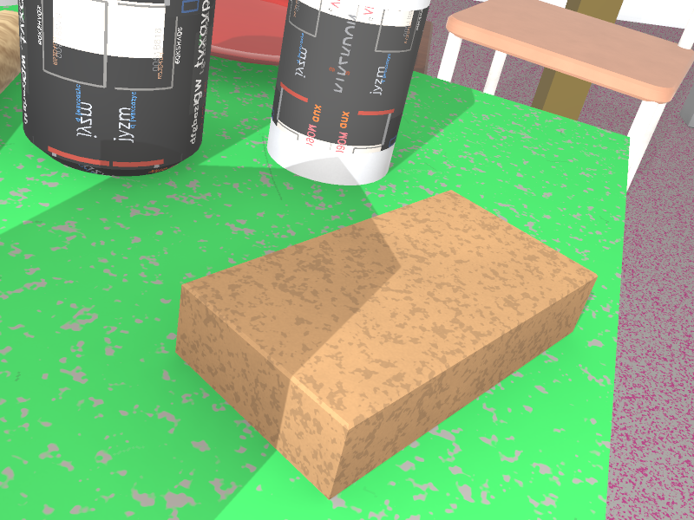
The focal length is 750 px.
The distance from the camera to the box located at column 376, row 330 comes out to nineteen centimetres.
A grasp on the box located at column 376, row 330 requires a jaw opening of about seven centimetres.
